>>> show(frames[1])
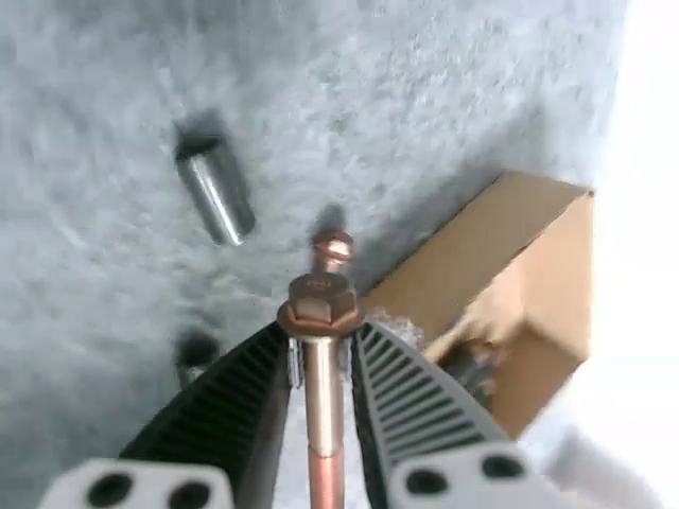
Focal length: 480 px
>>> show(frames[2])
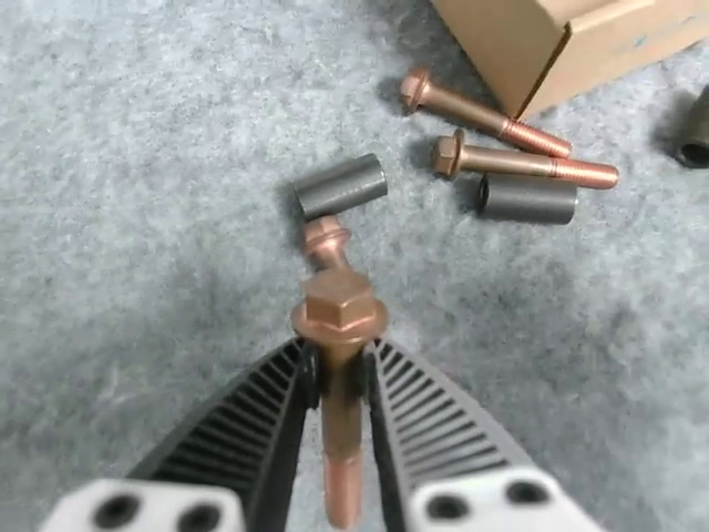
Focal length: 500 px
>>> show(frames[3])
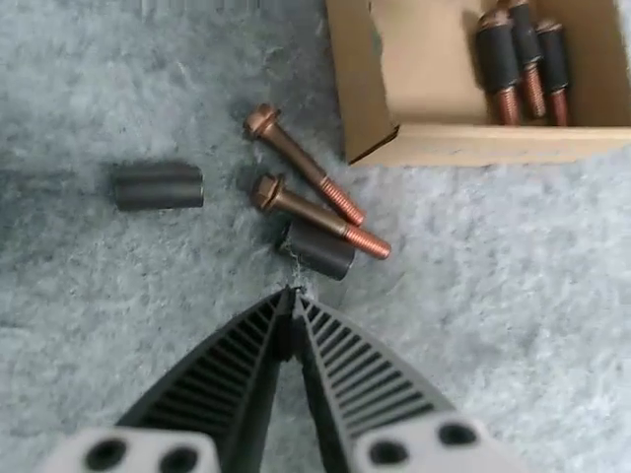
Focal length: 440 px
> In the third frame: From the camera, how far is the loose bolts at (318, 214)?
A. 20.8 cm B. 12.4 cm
A.
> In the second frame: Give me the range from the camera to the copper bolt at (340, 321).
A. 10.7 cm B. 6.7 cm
A.
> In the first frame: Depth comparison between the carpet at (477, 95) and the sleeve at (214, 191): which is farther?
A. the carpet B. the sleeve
A.
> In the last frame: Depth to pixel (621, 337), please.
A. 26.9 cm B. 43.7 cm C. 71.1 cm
A.
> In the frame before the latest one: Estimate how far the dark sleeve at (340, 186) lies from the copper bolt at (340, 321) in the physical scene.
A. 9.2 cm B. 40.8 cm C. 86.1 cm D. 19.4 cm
A.
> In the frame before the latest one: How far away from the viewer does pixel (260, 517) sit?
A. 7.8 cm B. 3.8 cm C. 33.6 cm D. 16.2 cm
A.
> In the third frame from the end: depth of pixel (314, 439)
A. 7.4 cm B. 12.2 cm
B.
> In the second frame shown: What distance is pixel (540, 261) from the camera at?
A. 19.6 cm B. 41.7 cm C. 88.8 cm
A.
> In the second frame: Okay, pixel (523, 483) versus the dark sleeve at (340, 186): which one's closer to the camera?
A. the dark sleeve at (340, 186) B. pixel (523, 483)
B.
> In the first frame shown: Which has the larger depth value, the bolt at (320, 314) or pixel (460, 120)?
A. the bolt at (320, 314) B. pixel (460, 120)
B.
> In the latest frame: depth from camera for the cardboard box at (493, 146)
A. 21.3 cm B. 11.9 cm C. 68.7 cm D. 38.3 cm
A.
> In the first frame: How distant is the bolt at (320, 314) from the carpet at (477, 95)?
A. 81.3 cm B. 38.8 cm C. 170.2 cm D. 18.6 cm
D.
